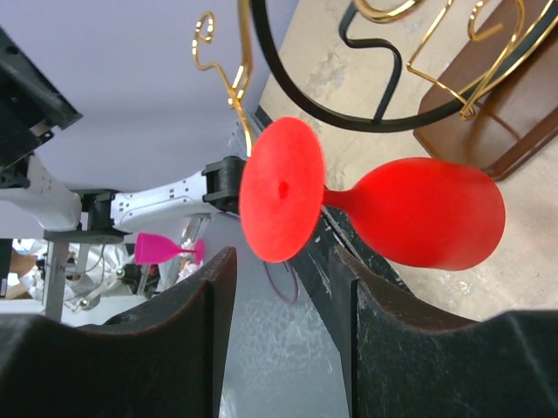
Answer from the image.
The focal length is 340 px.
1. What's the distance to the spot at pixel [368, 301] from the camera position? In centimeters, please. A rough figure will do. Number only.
8
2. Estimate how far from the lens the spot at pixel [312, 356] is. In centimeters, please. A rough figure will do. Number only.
53
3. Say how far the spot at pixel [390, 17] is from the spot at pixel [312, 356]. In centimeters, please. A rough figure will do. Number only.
51
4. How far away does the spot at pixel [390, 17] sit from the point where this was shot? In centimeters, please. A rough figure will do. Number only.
12
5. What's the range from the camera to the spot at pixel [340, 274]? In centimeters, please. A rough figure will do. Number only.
12
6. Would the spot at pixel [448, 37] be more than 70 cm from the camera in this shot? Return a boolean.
false
